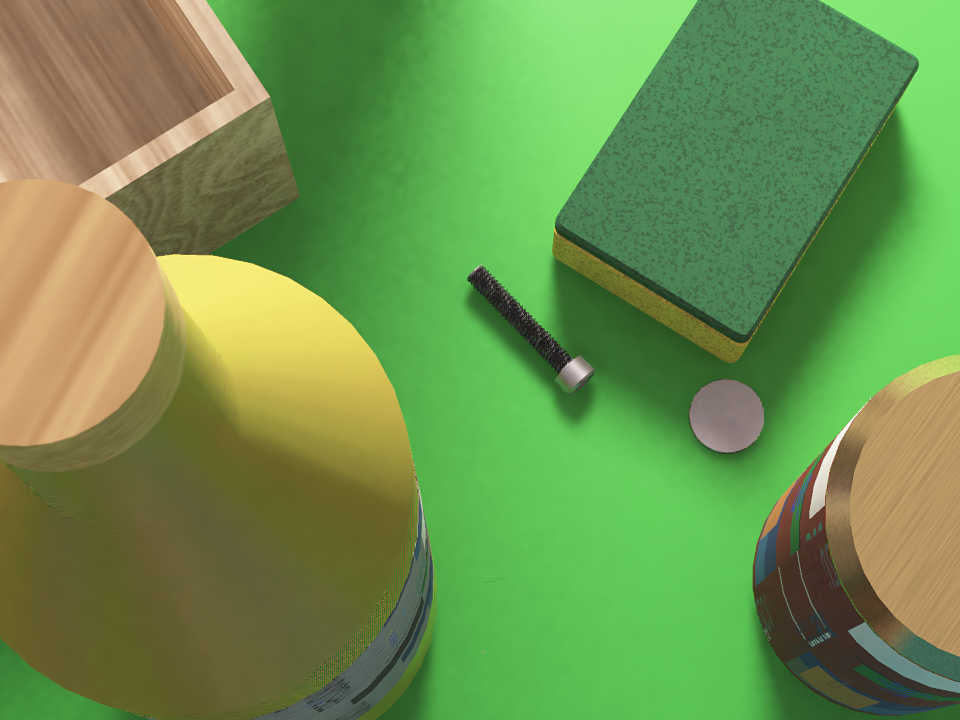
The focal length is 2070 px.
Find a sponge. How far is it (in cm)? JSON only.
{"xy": [731, 163], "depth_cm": 51.3}
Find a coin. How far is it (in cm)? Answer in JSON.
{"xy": [726, 416], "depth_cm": 52.8}
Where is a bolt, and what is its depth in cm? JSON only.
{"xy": [533, 332], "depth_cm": 52.7}
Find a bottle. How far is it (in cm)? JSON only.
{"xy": [197, 480], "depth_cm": 27.5}
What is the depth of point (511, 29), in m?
0.552
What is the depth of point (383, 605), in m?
0.350
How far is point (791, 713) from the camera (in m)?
0.513
